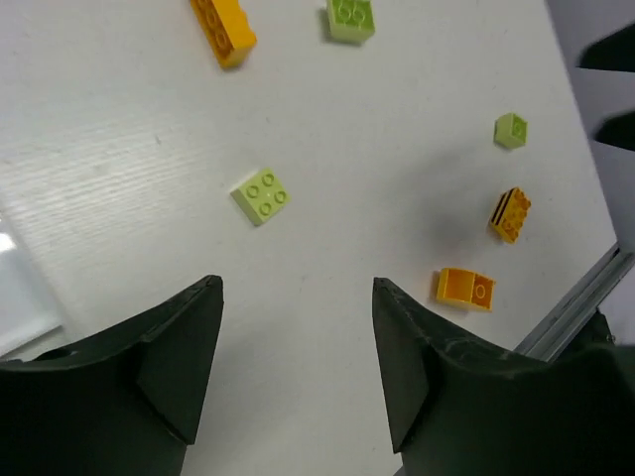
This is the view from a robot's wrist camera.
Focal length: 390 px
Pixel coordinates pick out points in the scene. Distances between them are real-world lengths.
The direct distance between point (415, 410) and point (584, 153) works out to 0.67 metres.
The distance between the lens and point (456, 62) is 0.45 metres.
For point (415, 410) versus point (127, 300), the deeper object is point (127, 300).
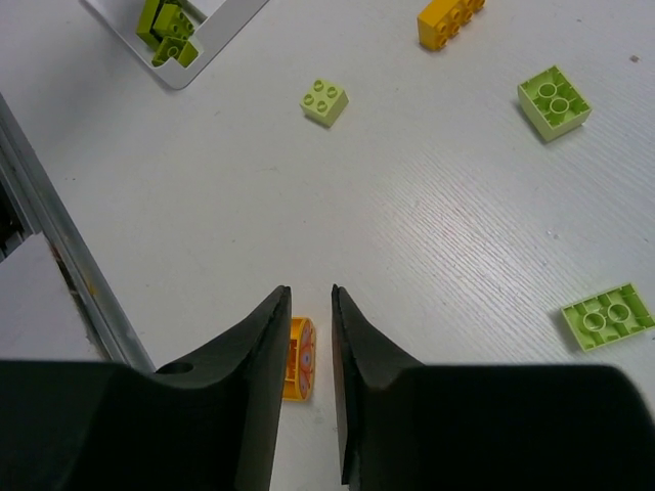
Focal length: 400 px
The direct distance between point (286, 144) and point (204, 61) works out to 0.15 metres.
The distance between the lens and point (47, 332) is 0.42 metres.
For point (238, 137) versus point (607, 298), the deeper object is point (238, 137).
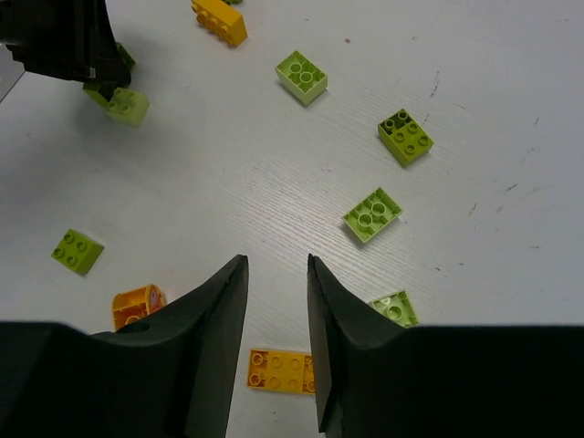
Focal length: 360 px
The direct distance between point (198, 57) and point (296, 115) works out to 0.14 metres.
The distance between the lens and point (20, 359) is 0.03 metres.
